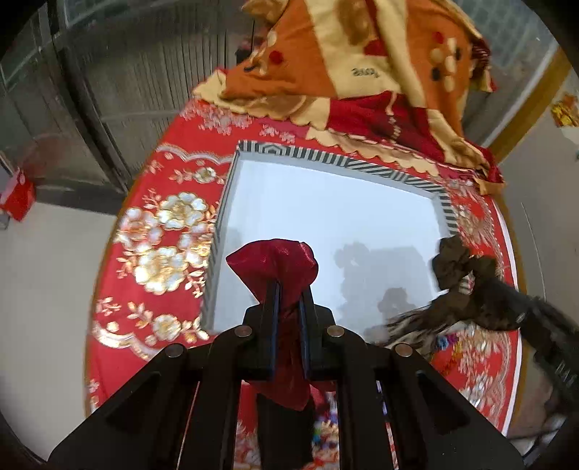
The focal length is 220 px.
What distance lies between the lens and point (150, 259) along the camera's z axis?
0.726 feet

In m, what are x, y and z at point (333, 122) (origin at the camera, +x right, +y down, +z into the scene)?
(0.081, -0.197, 0.344)

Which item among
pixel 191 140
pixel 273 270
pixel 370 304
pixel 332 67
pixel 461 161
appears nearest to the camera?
pixel 273 270

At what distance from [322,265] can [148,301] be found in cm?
20.1

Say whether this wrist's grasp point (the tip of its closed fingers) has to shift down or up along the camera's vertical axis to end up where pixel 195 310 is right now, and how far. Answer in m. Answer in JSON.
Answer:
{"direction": "down", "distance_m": 0.042}

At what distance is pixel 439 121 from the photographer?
341mm

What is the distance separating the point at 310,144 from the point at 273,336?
12.41 inches

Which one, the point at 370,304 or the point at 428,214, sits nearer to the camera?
the point at 370,304

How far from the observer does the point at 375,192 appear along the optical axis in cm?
30.6

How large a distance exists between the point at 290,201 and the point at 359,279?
127mm

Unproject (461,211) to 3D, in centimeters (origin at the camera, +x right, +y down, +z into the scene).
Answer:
(34.2, -4.8, 33.7)

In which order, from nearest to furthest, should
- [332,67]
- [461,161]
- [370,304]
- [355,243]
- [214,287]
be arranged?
1. [214,287]
2. [370,304]
3. [355,243]
4. [332,67]
5. [461,161]

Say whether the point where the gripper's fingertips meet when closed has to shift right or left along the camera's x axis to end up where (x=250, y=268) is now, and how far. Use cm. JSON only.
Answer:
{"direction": "left", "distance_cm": 1.9}

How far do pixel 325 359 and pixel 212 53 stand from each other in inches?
28.37

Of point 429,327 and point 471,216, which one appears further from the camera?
point 471,216

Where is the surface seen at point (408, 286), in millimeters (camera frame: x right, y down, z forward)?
(158, 65, 254)

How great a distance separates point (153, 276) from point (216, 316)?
87 mm

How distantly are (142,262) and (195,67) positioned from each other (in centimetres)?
61.8

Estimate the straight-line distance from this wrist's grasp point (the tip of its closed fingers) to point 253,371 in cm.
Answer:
6.7

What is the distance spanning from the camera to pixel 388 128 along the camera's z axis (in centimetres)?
35.4

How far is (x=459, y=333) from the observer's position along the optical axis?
0.237m

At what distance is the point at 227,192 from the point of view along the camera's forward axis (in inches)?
9.41

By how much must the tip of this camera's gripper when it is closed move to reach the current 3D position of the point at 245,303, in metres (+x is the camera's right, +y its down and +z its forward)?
(-0.042, 0.034, 0.089)

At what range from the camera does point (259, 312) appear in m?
0.095

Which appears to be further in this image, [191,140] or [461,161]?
[461,161]

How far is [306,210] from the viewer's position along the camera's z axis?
0.900 feet

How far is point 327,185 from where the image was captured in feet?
0.970
